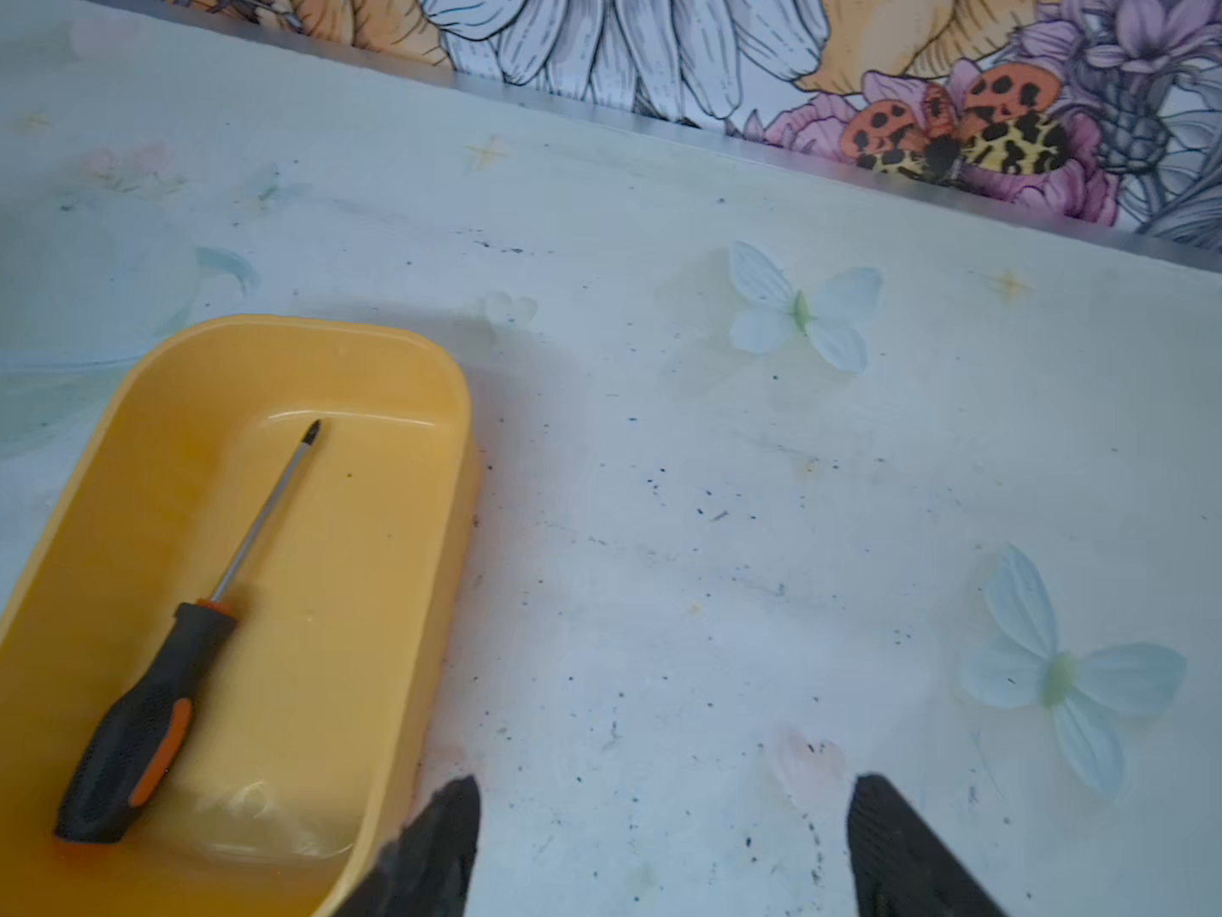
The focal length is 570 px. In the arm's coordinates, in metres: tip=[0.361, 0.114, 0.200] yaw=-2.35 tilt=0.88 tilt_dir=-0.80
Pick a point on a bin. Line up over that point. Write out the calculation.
Bin: at (357, 649)
Where the gripper would land: (654, 761)
Offset right in the image ≈ -0.147 m
Offset up in the image ≈ 0.049 m
Image right, in the arm's axes = (cos(yaw), sin(yaw)) = (cos(-2.35), sin(-2.35)) = (-0.703, -0.711)
Image up, in the arm's axes = (-sin(yaw), cos(yaw)) = (0.711, -0.703)
Move = offset right * image right + offset up * image up = -0.147 * (-0.703, -0.711) + 0.049 * (0.711, -0.703) = (0.138, 0.070) m
New position = tip + move = (0.361, 0.114) + (0.138, 0.070) = (0.499, 0.184) m
Distance to move = sqrt(0.138^2 + 0.070^2) = 0.155 m
Lined up before the move (within 0.02 m)? 0.155 >= 0.02, so no
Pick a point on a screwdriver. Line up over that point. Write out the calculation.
Screwdriver: at (154, 710)
Where the gripper would land: (654, 761)
Offset right in the image ≈ -0.215 m
Offset up in the image ≈ 0.021 m
Image right, in the arm's axes = (cos(yaw), sin(yaw)) = (cos(-2.35), sin(-2.35)) = (-0.703, -0.711)
Image up, in the arm's axes = (-sin(yaw), cos(yaw)) = (0.711, -0.703)
Move = offset right * image right + offset up * image up = -0.215 * (-0.703, -0.711) + 0.021 * (0.711, -0.703) = (0.166, 0.138) m
New position = tip + move = (0.361, 0.114) + (0.166, 0.138) = (0.527, 0.252) m
Distance to move = sqrt(0.166^2 + 0.138^2) = 0.216 m
Lined up before the move (within 0.02 m)? 0.216 >= 0.02, so no
